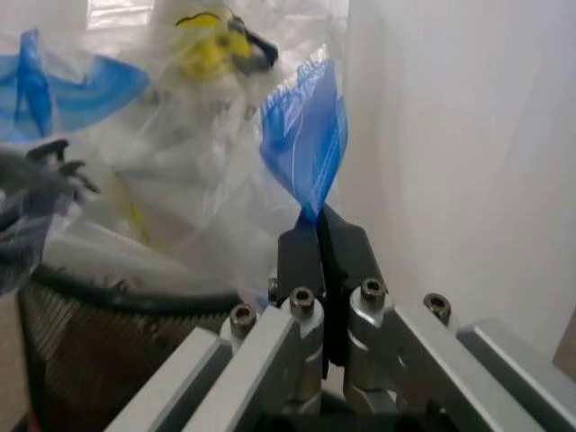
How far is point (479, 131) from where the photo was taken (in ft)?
1.102

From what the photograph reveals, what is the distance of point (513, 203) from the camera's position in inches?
13.36

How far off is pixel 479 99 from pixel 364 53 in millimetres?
136

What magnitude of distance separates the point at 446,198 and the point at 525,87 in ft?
0.388

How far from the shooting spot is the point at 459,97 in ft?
1.101

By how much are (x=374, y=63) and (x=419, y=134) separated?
0.276 feet

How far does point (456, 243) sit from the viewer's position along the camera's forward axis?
36.1 cm

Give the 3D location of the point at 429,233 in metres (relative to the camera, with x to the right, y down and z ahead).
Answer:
(0.183, 0.013, 0.367)

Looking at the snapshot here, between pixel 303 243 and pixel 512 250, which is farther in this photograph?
pixel 512 250

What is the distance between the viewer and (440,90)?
339mm

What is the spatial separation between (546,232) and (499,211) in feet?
0.174

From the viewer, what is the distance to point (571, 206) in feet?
1.070

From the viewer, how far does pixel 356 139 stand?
369 millimetres

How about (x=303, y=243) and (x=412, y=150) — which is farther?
(x=412, y=150)

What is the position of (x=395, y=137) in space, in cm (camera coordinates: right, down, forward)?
(13.7, -7.6, 35.8)

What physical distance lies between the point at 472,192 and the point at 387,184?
0.321 ft

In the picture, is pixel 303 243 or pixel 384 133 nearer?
pixel 303 243

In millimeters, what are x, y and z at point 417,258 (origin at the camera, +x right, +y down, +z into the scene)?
(171, 38, 375)

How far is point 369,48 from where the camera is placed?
35.0 cm

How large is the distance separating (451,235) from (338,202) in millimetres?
142

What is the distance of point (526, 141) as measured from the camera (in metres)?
0.327
